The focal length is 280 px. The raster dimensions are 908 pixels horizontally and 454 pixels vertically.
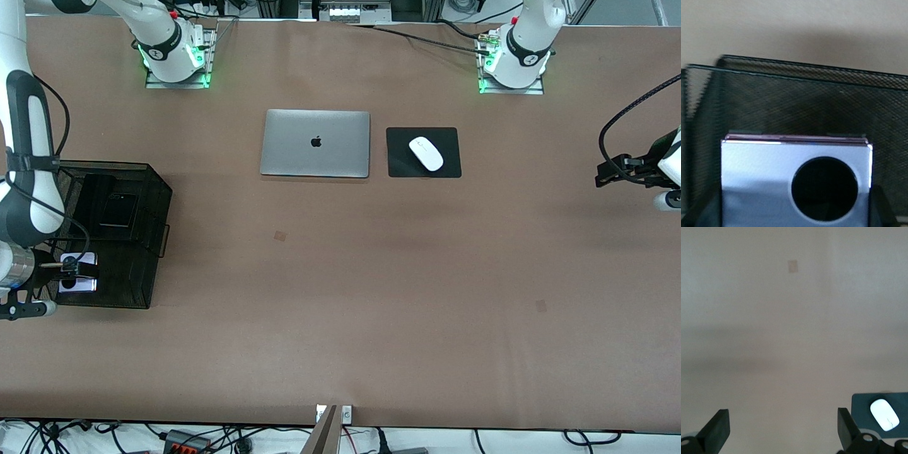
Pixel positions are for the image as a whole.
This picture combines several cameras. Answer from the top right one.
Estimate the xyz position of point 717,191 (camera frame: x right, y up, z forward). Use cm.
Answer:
(-3.9, -4.0, 15.0)

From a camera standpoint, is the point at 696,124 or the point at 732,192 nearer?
the point at 732,192

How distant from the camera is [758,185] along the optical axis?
0.14m

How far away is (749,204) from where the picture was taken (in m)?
0.15

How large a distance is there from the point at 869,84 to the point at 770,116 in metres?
0.10

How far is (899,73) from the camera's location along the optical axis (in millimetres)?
266

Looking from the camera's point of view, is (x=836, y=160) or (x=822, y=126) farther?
(x=822, y=126)

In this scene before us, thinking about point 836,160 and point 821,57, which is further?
point 821,57

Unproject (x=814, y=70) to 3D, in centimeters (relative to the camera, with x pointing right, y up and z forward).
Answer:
(2.0, 4.2, 27.2)

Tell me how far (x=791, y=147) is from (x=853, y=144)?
3.1cm

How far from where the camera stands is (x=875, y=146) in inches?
11.34

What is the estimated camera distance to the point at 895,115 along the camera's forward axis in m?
0.28

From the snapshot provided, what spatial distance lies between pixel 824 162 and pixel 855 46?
0.517ft

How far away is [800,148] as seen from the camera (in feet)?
0.46

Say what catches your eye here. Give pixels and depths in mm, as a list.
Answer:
- phone (764,196): 145 mm

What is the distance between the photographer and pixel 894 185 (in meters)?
0.30

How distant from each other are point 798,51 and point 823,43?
1.02 inches

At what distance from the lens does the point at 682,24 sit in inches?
10.94
